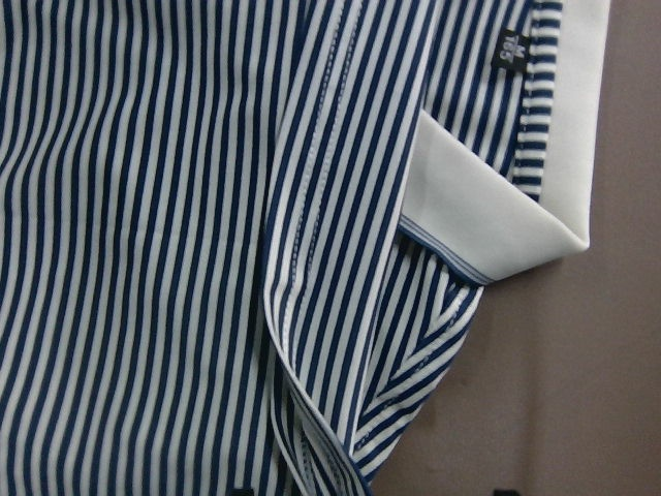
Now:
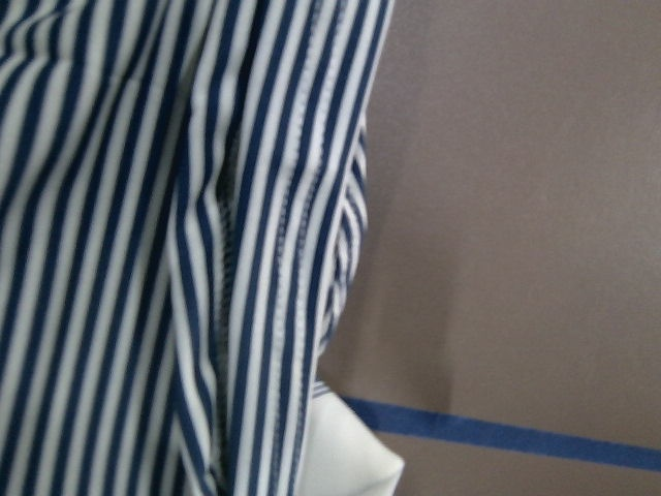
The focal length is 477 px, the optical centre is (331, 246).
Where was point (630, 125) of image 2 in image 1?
out of view
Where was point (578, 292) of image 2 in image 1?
out of view
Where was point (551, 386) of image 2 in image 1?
out of view
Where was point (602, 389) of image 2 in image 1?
out of view
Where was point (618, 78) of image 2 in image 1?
out of view
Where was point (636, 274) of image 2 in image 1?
out of view
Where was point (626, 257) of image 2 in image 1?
out of view
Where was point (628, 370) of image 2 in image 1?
out of view
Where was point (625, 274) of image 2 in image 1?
out of view
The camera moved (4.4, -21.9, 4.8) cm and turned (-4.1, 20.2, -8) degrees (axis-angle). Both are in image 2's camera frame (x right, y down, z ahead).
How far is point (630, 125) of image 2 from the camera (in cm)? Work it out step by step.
In image 1: out of view, so can't triangulate
Estimated depth ~ 18.6 cm
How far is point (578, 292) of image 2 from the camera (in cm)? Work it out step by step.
In image 1: out of view, so can't triangulate
Estimated depth ~ 18.5 cm
